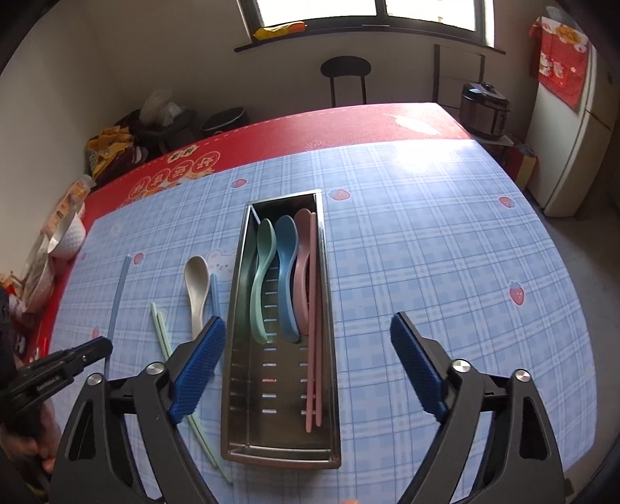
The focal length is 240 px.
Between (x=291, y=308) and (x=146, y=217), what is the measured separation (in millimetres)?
383

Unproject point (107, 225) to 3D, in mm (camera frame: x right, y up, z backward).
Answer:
(-499, 82, -445)

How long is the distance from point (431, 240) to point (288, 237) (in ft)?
0.562

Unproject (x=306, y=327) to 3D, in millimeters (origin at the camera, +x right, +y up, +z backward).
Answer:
(1, -65, -217)

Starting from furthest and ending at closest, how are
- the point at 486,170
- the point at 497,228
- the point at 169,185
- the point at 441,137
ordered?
the point at 169,185 > the point at 441,137 > the point at 486,170 > the point at 497,228

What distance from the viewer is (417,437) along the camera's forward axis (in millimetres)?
149

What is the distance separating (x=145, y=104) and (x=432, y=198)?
128.9cm

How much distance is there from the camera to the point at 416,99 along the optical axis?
104.9cm

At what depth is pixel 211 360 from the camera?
96 mm

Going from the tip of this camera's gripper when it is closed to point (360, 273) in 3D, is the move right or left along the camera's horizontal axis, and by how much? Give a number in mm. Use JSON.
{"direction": "right", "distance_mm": 58}

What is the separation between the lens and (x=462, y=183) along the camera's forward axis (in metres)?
0.299

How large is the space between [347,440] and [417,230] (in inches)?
9.57

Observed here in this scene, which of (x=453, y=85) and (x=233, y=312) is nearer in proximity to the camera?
(x=233, y=312)

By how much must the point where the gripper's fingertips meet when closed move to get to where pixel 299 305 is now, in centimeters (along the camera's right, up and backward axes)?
(-0.7, -0.9, -9.6)

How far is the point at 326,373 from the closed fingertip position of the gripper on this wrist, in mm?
99

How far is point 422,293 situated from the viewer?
225 mm

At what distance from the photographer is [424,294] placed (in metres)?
0.225

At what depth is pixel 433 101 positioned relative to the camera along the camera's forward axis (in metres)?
1.032

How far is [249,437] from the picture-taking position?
175 millimetres

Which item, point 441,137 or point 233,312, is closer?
point 233,312

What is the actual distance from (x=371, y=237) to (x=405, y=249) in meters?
0.044

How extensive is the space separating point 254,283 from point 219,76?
1221mm

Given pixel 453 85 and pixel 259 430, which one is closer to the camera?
pixel 259 430

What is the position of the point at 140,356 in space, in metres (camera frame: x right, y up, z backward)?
(-0.216, -0.130, -0.239)

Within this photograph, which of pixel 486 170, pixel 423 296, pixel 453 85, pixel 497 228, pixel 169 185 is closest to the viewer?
pixel 423 296

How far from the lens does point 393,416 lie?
0.166 metres

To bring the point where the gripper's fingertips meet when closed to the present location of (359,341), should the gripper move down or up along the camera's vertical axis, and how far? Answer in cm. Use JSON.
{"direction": "down", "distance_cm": 4.3}
